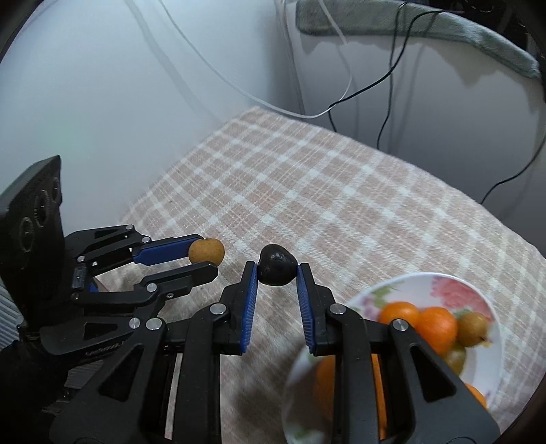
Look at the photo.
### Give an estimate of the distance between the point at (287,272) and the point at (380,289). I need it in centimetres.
About 6.6 centimetres.

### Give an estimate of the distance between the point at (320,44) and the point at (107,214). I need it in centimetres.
About 49.5 centimetres.

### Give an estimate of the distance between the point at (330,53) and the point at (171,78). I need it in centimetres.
About 29.0 centimetres.

